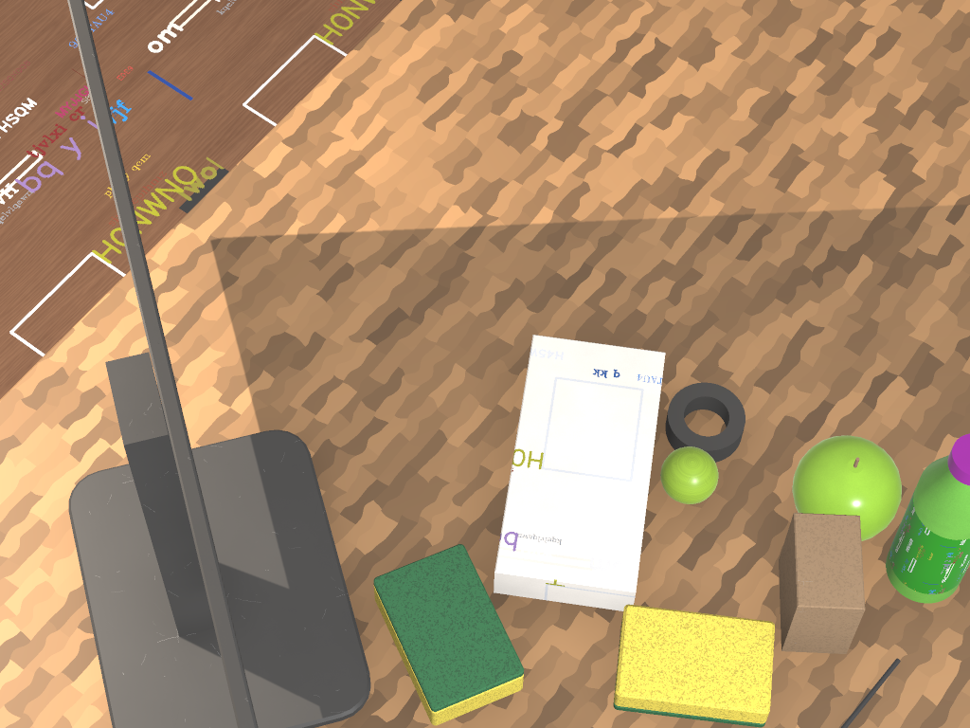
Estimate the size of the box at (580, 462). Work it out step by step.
Actual span ≈ 19.0 cm
Edges: (562, 602), (597, 343)
Span in the image = √((597 - 562)² + (602 - 343)²) = 261 px
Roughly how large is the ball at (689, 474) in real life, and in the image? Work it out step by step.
Actual span ≈ 3.9 cm
Edges: (669, 495), (709, 455)
Span in the image = √((709 - 669)² + (495 - 455)²) = 57 px
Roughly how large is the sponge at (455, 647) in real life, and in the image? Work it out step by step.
Actual span ≈ 10.5 cm
Edges: (416, 561), (482, 706)
Span in the image = √((482 - 416)² + (706 - 561)²) = 159 px
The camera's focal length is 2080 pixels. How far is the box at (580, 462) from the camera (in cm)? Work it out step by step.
Distance from the camera = focal length · actual span / span in the image = 2080 · 19.0 / 261 = 151.4 cm
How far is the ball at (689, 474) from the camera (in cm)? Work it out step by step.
Distance from the camera = focal length · actual span / span in the image = 2080 · 3.9 / 57 = 142.3 cm
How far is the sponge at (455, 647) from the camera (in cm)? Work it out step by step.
Distance from the camera = focal length · actual span / span in the image = 2080 · 10.5 / 159 = 137.4 cm
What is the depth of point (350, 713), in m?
1.354
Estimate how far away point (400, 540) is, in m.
1.426
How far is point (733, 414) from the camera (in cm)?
145.8
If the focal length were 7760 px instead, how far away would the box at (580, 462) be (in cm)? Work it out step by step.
Distance from the camera = focal length · actual span / span in the image = 7760 · 19.0 / 261 = 564.9 cm
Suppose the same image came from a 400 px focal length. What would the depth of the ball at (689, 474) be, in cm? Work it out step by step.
Distance from the camera = focal length · actual span / span in the image = 400 · 3.9 / 57 = 27.4 cm
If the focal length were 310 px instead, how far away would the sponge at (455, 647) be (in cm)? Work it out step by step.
Distance from the camera = focal length · actual span / span in the image = 310 · 10.5 / 159 = 20.5 cm
